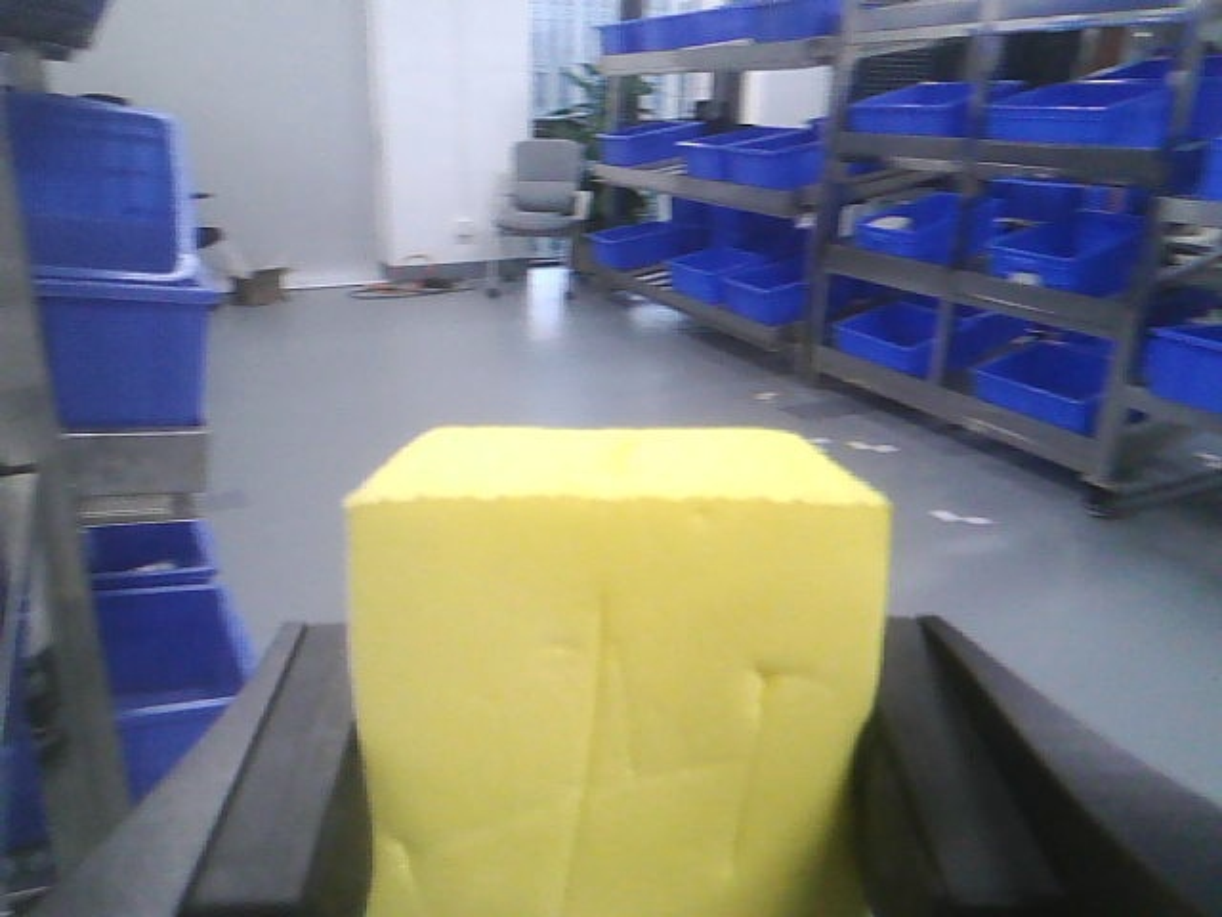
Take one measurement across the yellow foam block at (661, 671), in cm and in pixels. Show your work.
Real size: about 4.9 cm
Opposite edges: (352, 671), (879, 671)
Size in the image = 879 - 352 = 527 px
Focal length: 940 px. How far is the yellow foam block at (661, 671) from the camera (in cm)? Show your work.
Depth = focal length * real size / size in the image = 940 * 4.9 / 527 = 8.7 cm
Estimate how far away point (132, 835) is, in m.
0.07
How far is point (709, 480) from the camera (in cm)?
8.8
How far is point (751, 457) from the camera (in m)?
0.10
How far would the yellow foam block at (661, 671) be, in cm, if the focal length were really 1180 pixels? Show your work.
Depth = focal length * real size / size in the image = 1180 * 4.9 / 527 = 11.0 cm
